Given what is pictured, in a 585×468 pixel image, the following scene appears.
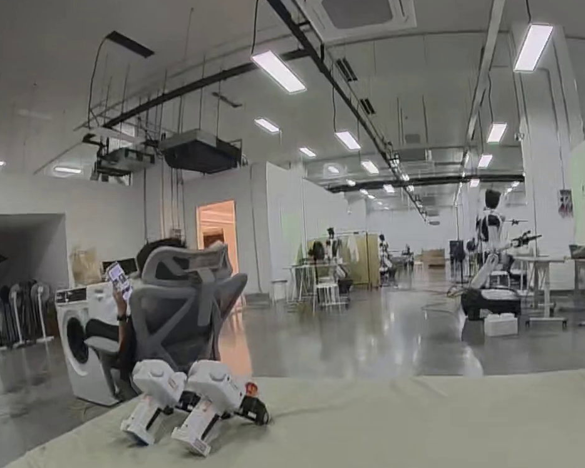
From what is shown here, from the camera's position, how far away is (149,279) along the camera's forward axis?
1207 millimetres

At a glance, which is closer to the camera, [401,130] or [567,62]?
[567,62]

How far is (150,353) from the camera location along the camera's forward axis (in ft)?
4.27

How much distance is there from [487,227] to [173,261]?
11.303 feet

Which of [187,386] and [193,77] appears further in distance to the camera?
[193,77]

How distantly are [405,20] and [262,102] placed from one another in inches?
182.86

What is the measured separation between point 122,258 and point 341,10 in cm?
619.8

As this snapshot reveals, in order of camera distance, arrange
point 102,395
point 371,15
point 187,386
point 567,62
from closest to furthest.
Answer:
point 187,386 → point 102,395 → point 371,15 → point 567,62

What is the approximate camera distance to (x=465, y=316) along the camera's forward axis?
386.4 cm

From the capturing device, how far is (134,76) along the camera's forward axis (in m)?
6.46

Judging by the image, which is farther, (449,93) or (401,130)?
(401,130)

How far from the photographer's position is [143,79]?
6486mm

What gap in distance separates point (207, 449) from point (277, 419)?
19.3 centimetres

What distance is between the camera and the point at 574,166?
344.8 cm

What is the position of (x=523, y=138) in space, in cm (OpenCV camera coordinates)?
(380.1, -189.0, 519.0)

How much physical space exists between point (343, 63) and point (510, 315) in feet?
18.60

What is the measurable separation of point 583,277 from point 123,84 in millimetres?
8783

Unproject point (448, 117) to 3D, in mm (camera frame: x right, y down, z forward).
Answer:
(3251, -2749, 7231)

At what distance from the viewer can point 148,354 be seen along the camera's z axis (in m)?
1.31

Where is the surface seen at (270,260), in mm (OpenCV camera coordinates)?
(-427, 513, 7010)

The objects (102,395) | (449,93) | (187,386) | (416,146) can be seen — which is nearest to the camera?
(187,386)

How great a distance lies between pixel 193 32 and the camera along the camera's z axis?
5.30m

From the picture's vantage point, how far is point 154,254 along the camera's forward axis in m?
1.20
